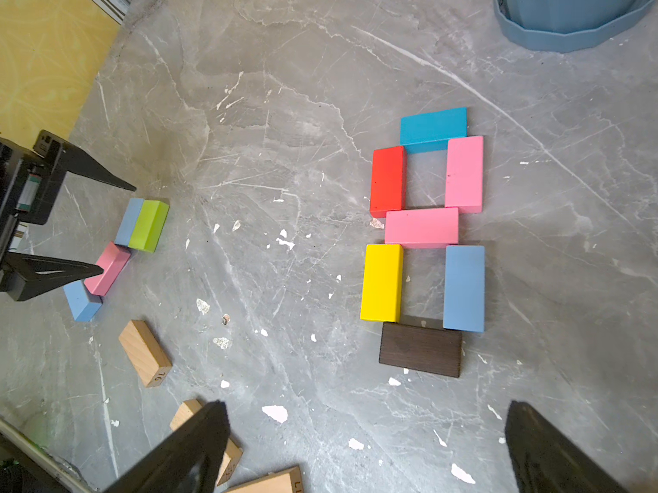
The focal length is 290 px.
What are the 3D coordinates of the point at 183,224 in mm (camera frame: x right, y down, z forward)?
(-174, -24, 377)

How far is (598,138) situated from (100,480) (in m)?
0.544

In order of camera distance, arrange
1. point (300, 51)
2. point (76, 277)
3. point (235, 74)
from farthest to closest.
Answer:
point (235, 74) > point (300, 51) > point (76, 277)

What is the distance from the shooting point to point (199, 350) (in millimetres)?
312

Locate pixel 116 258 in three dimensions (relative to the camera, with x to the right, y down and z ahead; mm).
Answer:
(-258, 15, 389)

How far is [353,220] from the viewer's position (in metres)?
0.279

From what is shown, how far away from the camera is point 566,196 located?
205 mm

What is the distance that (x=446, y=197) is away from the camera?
0.231 meters

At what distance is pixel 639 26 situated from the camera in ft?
0.708

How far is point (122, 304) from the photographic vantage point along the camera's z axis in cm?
38.1

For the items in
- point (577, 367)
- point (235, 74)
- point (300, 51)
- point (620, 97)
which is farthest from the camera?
point (235, 74)

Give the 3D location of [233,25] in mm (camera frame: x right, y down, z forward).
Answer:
(-140, -308, 461)

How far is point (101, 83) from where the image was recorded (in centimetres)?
57.1

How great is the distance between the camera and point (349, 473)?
21.8cm

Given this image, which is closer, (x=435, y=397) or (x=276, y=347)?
(x=435, y=397)

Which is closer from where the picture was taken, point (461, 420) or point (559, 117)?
point (461, 420)

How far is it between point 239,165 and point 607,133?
0.358 metres

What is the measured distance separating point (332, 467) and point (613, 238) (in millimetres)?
261

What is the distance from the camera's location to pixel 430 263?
9.27 inches

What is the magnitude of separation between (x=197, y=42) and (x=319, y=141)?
31.5 centimetres

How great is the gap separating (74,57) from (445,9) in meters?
0.653

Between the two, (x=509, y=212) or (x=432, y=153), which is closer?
(x=509, y=212)

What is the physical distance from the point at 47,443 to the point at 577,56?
0.656 metres
